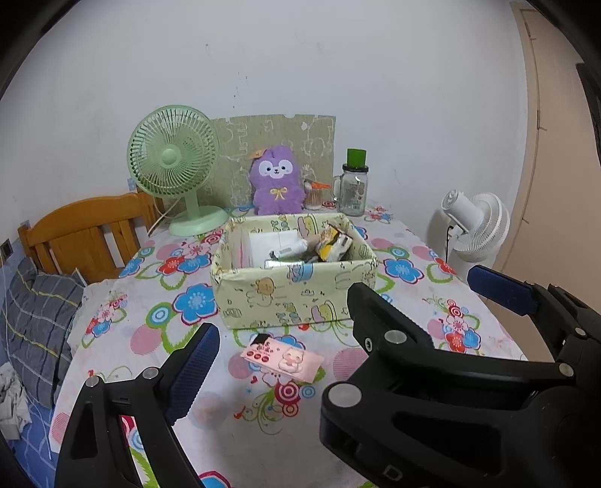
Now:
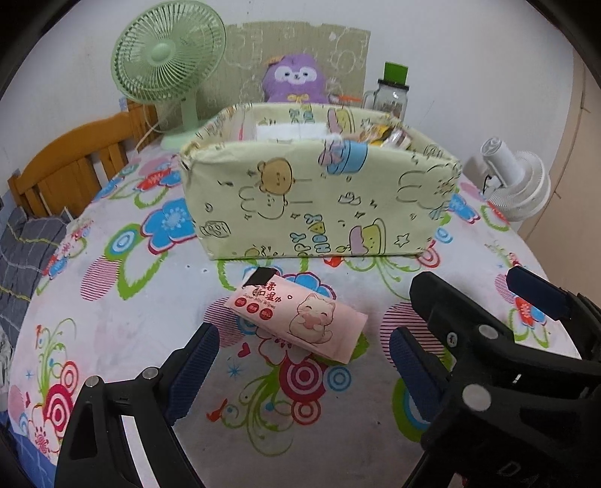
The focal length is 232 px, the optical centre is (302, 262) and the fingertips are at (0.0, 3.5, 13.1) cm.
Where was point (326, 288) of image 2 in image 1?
[300, 343]
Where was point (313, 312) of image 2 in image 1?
[291, 357]
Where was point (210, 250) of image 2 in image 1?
[229, 324]
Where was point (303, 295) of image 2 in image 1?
[286, 348]
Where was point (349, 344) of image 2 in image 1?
[313, 372]
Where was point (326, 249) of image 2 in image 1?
[298, 320]
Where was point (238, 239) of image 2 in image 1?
[246, 318]
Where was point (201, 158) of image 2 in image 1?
[225, 278]
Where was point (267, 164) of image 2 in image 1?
[260, 280]
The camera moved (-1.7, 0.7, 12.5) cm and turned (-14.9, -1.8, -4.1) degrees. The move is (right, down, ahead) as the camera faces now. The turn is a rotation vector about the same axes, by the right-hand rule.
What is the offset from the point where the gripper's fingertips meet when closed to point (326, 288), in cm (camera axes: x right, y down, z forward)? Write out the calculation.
In image 1: (300, 343)
Lens distortion: too large to triangulate
Depth by eye ~ 17.4 cm
Right of the camera = (x - centre x) * depth / focal length = (326 - 302) * 17.4 / 232 = 1.8 cm
Down from the camera = (y - centre y) * depth / focal length = (288 - 262) * 17.4 / 232 = 1.9 cm
From the fingertips = (right, down, depth) - fingertips = (1.8, 1.9, 17.4) - (0.0, 3.5, 13.1) = (1.8, -1.6, 4.3) cm
Would the fingertips close on that exact spot? no
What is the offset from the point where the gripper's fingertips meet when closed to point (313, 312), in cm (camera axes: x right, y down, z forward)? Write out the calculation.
In image 1: (291, 357)
Lens distortion: too large to triangulate
Depth by eye ~ 14.9 cm
Right of the camera = (x - centre x) * depth / focal length = (313 - 302) * 14.9 / 232 = 0.7 cm
Down from the camera = (y - centre y) * depth / focal length = (312 - 262) * 14.9 / 232 = 3.2 cm
From the fingertips = (right, down, depth) - fingertips = (0.7, 3.2, 14.9) - (0.0, 3.5, 13.1) = (0.7, -0.3, 1.8) cm
Would the fingertips close on that exact spot? no
